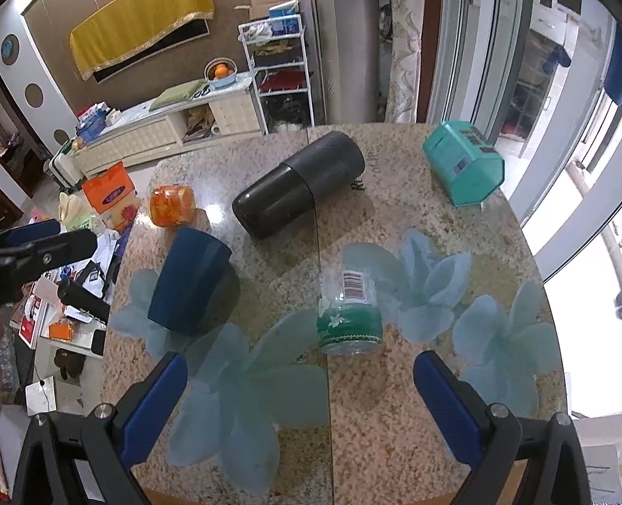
The distance from the camera to the spot at pixel (196, 133) exceeds that to the spot at pixel (436, 262) by 136.3 centimetres.
Between the spot at pixel (337, 502) and the spot at pixel (269, 184), the one that comes first in depth is the spot at pixel (337, 502).
Between the spot at pixel (484, 275) and the spot at pixel (196, 133), the distance is 194.0 centimetres.
The z-distance from the camera to the spot at pixel (90, 336) is 61.5 centimetres.
